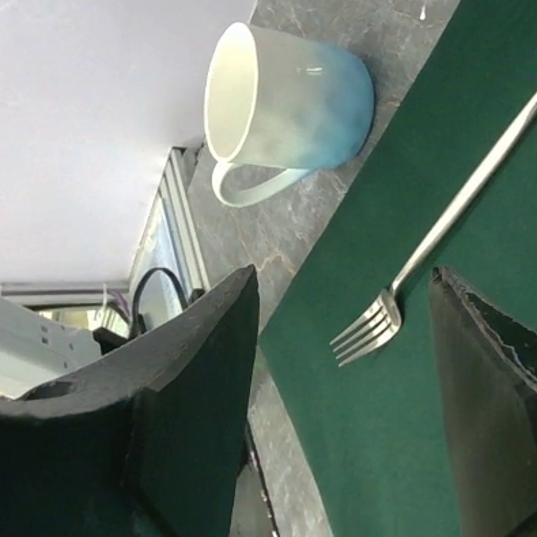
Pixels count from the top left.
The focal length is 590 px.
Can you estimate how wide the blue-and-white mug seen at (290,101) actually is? 4.6 inches
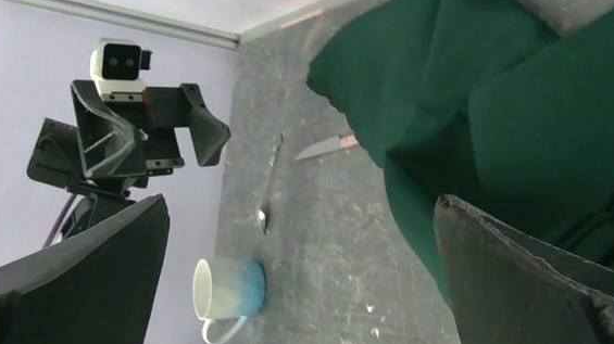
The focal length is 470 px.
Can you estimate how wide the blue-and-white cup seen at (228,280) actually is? 4.2 inches
